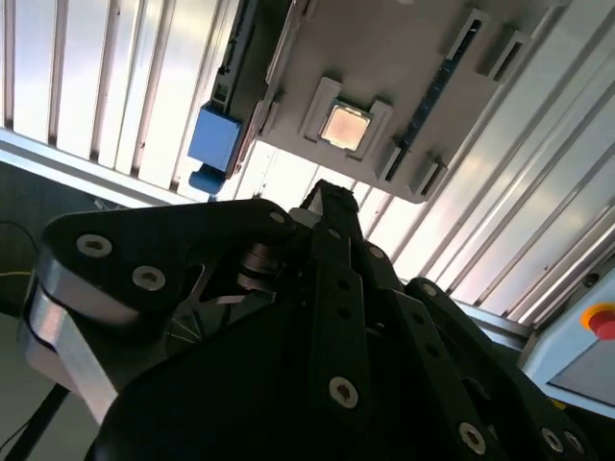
**Question:** What is the depth value of the point at (366, 400)?
**Answer:** The point at (366, 400) is at a depth of 2.7in.

**Question:** What's the depth of the point at (440, 182) in this frame?
**Answer:** From the lens, the point at (440, 182) is about 13.3in away.

**Question:** Given the point at (542, 87) and the point at (112, 269), return the one farther from the camera.
**Answer:** Of the pair the point at (542, 87) and the point at (112, 269), the one farther out is the point at (542, 87).

**Question:** Tell me the depth offset from the point at (418, 29) to the point at (46, 199).
**Answer:** Compared with the point at (418, 29), the point at (46, 199) is farther from the lens by 42.0in.

